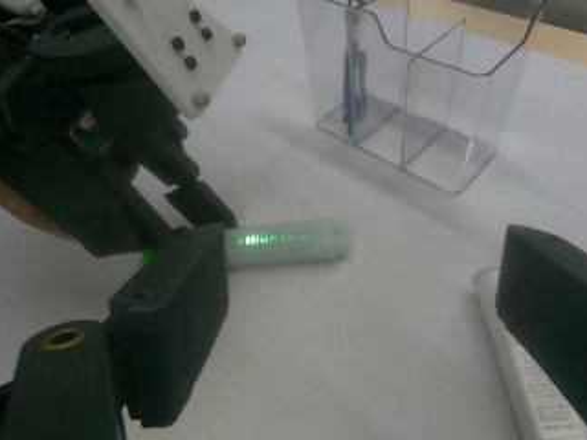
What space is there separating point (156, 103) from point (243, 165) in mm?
153

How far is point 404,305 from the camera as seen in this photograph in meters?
0.208

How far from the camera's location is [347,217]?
25.2cm

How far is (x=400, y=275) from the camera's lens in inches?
8.64

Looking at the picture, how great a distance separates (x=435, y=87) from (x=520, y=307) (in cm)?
15.2

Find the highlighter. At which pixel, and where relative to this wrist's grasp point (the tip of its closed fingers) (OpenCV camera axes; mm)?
(292, 242), offset (-18, 7, 120)

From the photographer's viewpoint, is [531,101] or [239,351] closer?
[239,351]

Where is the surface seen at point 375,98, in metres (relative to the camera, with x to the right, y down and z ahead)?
(0.051, -0.075, 0.243)

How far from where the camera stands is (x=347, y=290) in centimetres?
21.9

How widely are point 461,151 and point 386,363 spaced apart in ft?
0.411

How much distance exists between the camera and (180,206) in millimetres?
235

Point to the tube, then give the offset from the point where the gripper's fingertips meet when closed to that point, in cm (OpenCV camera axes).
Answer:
(525, 376), offset (7.7, 5.8, 4.4)

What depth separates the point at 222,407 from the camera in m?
0.190

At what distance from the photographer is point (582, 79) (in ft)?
1.008

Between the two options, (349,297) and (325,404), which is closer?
(325,404)

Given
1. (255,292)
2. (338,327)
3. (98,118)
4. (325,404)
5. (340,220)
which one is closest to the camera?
(98,118)

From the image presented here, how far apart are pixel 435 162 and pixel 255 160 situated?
129mm

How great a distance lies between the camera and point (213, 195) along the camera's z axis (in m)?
0.235

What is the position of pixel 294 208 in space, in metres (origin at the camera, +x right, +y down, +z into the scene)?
(0.001, -0.008, 0.264)
